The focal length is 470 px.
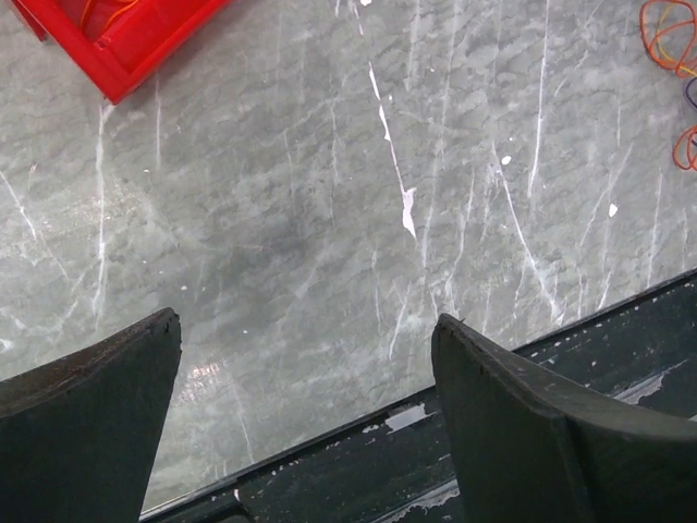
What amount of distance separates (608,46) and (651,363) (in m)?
0.256

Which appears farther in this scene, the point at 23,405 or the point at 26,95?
the point at 26,95

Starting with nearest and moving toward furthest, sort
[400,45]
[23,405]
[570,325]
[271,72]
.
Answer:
[23,405]
[271,72]
[400,45]
[570,325]

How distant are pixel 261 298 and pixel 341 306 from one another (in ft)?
0.169

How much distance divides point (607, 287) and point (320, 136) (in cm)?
25.7

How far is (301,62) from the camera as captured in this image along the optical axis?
28.2 centimetres

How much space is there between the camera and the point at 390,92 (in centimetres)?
30.4

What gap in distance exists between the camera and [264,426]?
28.8 centimetres

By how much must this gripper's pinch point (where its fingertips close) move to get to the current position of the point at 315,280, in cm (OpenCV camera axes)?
(-0.8, -0.7, 14.5)

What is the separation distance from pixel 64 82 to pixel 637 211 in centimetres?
41.1

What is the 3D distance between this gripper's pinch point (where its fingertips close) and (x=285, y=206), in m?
0.147

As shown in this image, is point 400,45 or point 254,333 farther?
point 400,45

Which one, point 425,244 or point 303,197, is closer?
point 303,197

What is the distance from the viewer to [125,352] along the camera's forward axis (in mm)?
105

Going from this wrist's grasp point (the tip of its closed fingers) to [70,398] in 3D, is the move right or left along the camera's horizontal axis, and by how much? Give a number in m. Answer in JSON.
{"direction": "left", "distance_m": 0.037}

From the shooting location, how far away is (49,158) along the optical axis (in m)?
0.238

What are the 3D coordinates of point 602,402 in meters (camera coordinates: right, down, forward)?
(0.044, 0.024, 0.083)

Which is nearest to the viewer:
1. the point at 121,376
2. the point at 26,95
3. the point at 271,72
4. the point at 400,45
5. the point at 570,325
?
the point at 121,376

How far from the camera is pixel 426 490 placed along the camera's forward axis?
1.075 ft

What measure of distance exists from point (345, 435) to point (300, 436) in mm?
31

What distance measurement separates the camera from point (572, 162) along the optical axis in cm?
35.8

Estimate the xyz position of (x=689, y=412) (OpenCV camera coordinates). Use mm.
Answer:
(292, 129, 413)

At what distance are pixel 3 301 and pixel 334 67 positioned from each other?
22.8cm

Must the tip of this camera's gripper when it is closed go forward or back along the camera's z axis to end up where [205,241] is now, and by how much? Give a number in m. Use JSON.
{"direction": "forward", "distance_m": 0.120}

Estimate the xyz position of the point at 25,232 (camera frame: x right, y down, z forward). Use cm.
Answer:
(-16.9, -1.5, 23.6)

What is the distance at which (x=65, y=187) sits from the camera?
24.2cm

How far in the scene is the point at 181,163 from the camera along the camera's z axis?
0.261m
